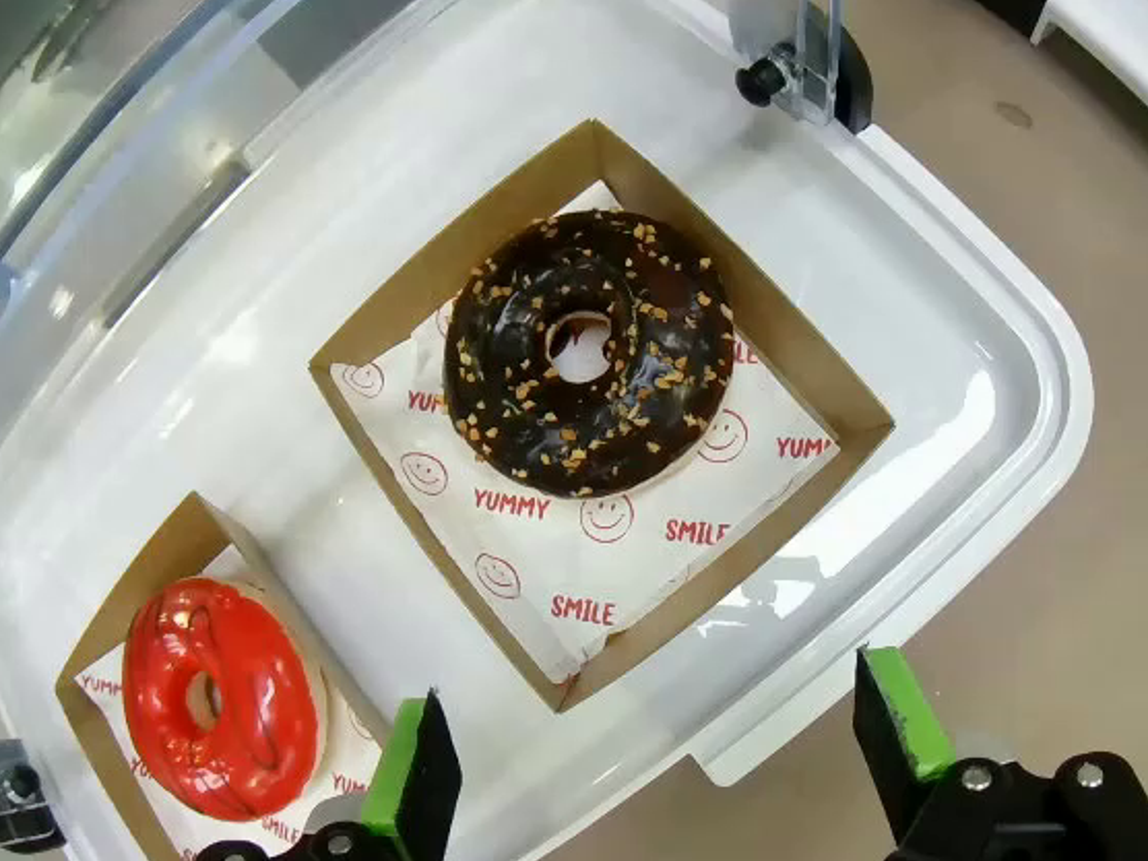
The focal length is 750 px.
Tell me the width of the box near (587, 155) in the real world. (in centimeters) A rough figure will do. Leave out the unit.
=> 13
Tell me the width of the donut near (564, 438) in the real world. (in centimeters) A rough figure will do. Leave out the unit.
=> 9
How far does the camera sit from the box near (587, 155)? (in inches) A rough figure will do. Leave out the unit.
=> 10
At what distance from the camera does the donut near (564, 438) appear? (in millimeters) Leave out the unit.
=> 212
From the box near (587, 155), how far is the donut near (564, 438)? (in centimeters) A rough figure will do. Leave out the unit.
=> 10
